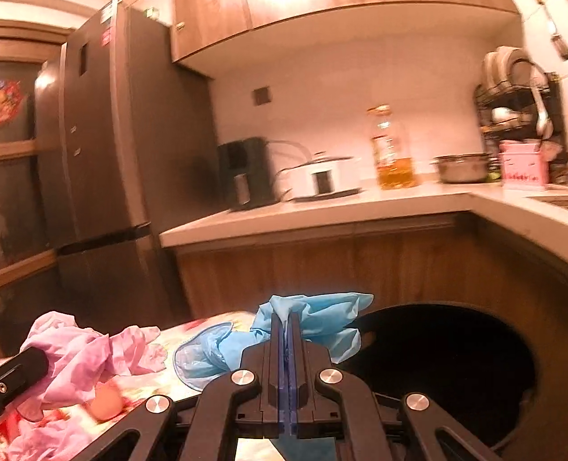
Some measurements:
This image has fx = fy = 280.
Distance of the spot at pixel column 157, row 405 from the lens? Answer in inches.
Estimated at 2.4 inches.
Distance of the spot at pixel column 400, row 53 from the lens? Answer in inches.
Estimated at 40.9 inches.
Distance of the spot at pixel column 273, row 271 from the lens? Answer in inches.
Estimated at 33.0 inches.
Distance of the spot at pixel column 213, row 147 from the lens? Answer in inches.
Estimated at 52.1 inches.
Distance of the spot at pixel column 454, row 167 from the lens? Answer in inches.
Estimated at 35.6 inches.
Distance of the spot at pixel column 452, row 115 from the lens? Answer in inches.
Estimated at 41.1 inches.
